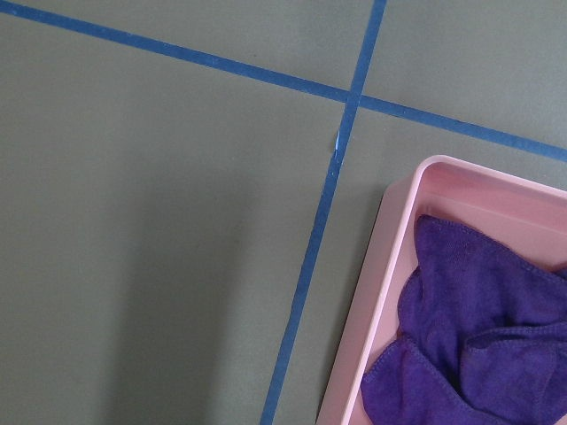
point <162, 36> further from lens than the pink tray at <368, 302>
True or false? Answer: True
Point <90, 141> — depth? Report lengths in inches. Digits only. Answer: 13.4
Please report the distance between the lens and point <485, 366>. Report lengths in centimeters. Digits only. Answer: 31.8
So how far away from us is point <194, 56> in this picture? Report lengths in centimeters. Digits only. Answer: 33.9
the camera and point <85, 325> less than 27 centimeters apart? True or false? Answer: False
